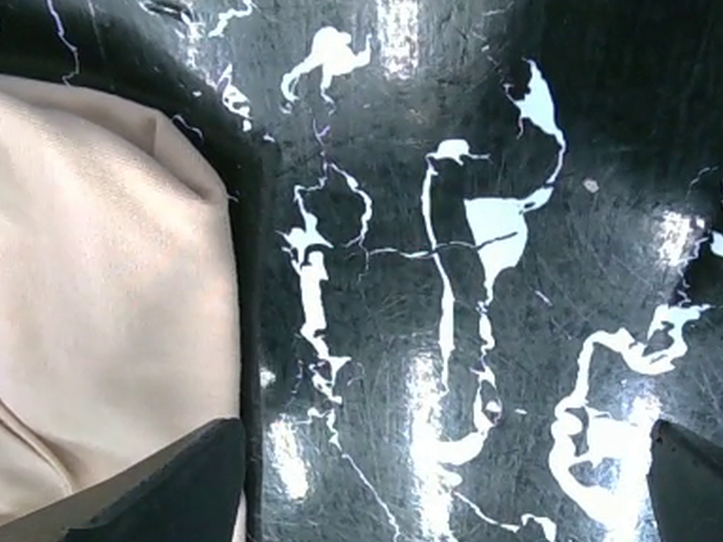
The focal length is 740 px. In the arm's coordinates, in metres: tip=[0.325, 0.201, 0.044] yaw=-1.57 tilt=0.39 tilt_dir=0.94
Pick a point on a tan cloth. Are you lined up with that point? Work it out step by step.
Tan cloth: at (40, 318)
Where the gripper would land: (488, 338)
Gap right in the picture ≈ -0.110 m
Gap up in the picture ≈ -0.001 m
Picture right, in the arm's axes = (cos(yaw), sin(yaw)) = (cos(-1.57), sin(-1.57)) = (0.001, -1.000)
Picture up, in the arm's axes = (-sin(yaw), cos(yaw)) = (1.000, 0.001)
Move = gap right × picture right + gap up × picture up = -0.110 × (0.001, -1.000) + (-0.001) × (1.000, 0.001) = (-0.001, 0.110) m
Goal = tip + move = (0.325, 0.201) + (-0.001, 0.110) = (0.324, 0.311) m
Length of the move = √((-0.001)² + 0.110²) = 0.110 m
Lined up (within 0.02 m)? 0.110 ≥ 0.02, so no
